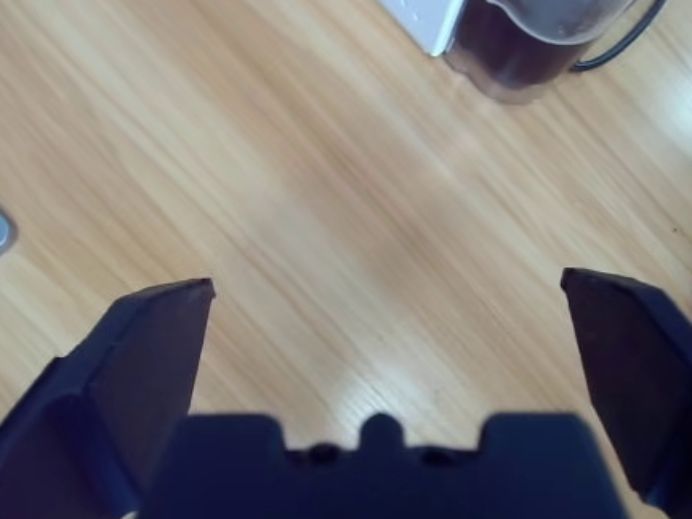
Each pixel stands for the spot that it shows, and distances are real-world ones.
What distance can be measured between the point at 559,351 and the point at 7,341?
1.154 feet

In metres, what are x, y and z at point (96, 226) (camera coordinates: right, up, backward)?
(-0.155, 0.020, -0.312)

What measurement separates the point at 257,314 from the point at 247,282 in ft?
0.070

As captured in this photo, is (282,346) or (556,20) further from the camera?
(282,346)

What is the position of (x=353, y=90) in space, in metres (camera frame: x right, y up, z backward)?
(0.005, 0.113, -0.332)

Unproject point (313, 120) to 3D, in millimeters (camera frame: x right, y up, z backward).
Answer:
(-21, 91, -327)

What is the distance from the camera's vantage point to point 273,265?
12.29 inches

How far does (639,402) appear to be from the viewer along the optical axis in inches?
3.30

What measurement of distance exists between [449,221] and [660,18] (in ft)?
0.734

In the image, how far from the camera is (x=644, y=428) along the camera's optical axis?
82 mm

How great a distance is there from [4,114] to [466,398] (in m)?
0.346

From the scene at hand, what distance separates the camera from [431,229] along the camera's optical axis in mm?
319

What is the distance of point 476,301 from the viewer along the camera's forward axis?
0.313 meters

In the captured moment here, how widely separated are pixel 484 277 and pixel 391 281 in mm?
63

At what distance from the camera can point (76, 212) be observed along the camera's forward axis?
313mm

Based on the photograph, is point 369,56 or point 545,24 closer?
point 545,24

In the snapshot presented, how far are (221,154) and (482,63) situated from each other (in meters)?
0.178

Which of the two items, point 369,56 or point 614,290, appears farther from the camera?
point 369,56

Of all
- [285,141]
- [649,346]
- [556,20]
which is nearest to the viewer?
[649,346]

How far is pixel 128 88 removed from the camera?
0.326 m

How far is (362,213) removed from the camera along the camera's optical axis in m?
0.319

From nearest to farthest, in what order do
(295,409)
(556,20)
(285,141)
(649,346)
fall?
1. (649,346)
2. (556,20)
3. (295,409)
4. (285,141)

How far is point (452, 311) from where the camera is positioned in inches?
12.28
